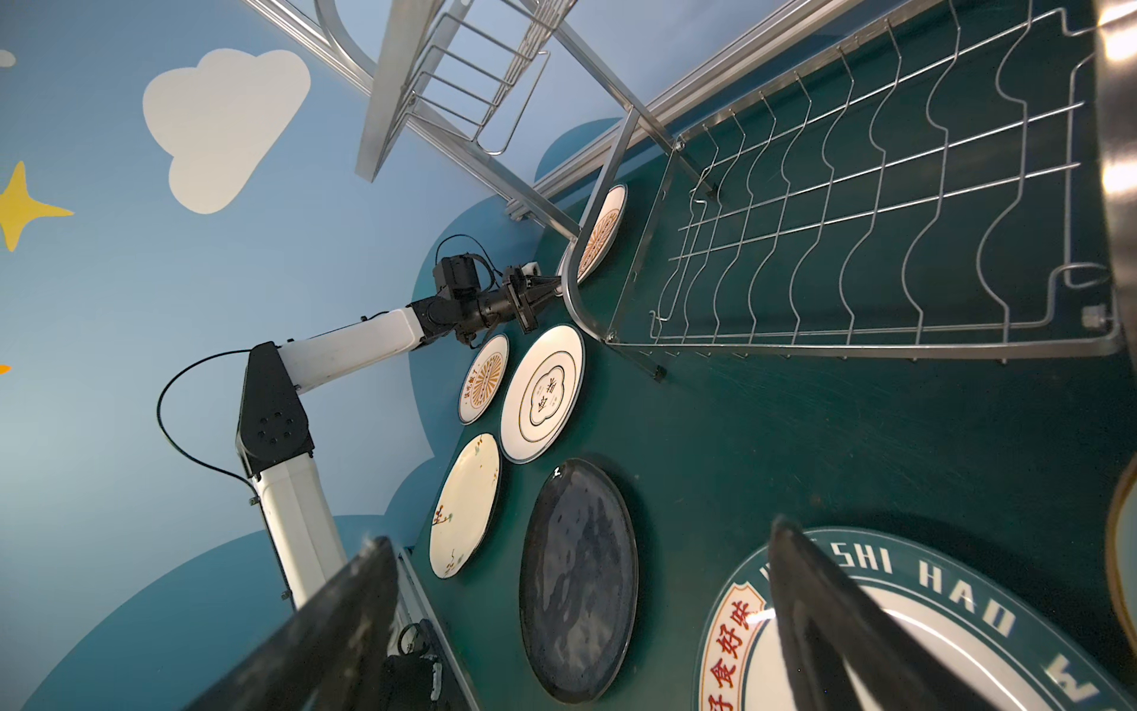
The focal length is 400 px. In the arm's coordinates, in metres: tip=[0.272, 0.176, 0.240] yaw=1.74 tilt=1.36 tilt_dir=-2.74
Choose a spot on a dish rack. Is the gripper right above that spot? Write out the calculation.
Dish rack: at (898, 228)
Going straight down, the gripper lands at: (912, 674)
Offset right in the image ≈ 0.121 m, after correcting for the viewing angle (in raw pixels, the point is left of the landing spot)
Offset up in the image ≈ 0.227 m
Image right, in the arm's axes = (cos(yaw), sin(yaw)) = (cos(1.74), sin(1.74)) = (-0.168, 0.986)
Image up, in the arm's axes = (-sin(yaw), cos(yaw)) = (-0.986, -0.168)
Move = offset right × image right + offset up × image up = 0.121 × (-0.168, 0.986) + 0.227 × (-0.986, -0.168) = (-0.244, 0.081) m
Goal = tip + move = (0.272, 0.176) + (-0.244, 0.081) = (0.028, 0.257) m
Distance to move = √((-0.244)² + 0.081²) = 0.257 m
Lined up (within 0.02 m)? 0.257 ≥ 0.02, so no
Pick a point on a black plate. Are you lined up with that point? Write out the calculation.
Black plate: at (578, 556)
Going straight down, the gripper lands at: (912, 674)
Offset right in the image ≈ -0.249 m
Offset up in the image ≈ 0.111 m
Image right, in the arm's axes = (cos(yaw), sin(yaw)) = (cos(1.74), sin(1.74)) = (-0.168, 0.986)
Image up, in the arm's axes = (-sin(yaw), cos(yaw)) = (-0.986, -0.168)
Move = offset right × image right + offset up × image up = -0.249 × (-0.168, 0.986) + 0.111 × (-0.986, -0.168) = (-0.068, -0.264) m
Goal = tip + move = (0.272, 0.176) + (-0.068, -0.264) = (0.204, -0.088) m
Distance to move = √((-0.068)² + (-0.264)²) = 0.273 m
Lined up (within 0.02 m)? 0.273 ≥ 0.02, so no
